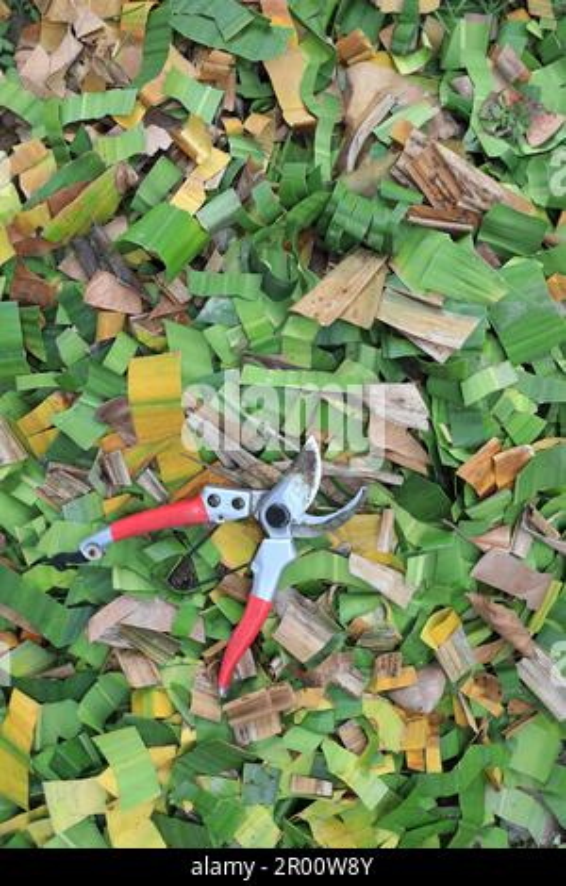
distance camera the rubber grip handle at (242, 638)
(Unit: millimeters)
1002mm from the camera.

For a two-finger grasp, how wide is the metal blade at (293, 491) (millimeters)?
I'd estimate 25mm.

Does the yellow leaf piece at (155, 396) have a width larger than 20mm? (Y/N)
Y

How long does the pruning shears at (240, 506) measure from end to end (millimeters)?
Probably 199mm.

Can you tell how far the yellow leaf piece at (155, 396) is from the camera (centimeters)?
That's 101.4cm.

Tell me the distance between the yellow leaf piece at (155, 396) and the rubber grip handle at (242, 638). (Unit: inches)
Around 6.6in.

